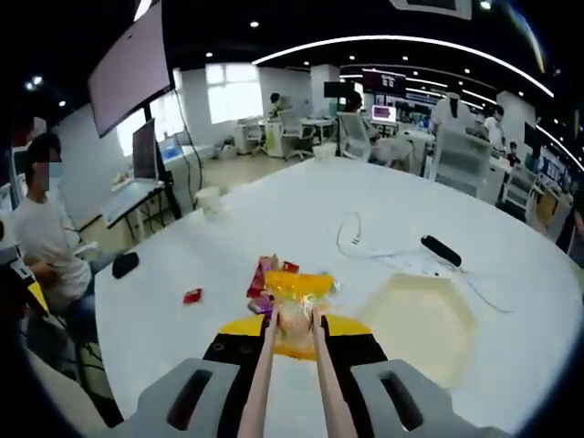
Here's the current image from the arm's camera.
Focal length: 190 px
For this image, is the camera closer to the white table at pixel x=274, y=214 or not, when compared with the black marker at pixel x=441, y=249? No
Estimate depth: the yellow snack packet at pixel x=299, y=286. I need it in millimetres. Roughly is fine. ~137 millimeters
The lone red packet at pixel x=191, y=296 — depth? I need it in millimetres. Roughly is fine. ~304 millimeters
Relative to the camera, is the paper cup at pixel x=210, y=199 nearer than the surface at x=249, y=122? Yes
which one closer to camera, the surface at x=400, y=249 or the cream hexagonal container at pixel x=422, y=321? The cream hexagonal container at pixel x=422, y=321
